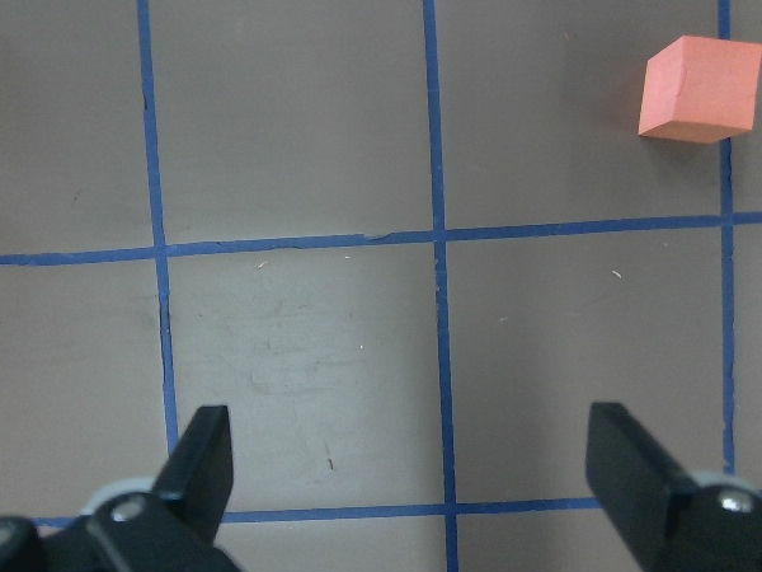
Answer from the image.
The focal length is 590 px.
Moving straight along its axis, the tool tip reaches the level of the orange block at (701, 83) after 31 cm.
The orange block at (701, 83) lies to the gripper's right.
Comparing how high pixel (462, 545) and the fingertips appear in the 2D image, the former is lower.
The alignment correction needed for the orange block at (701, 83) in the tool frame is 23 cm right and 12 cm up.
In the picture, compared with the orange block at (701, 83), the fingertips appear lower.
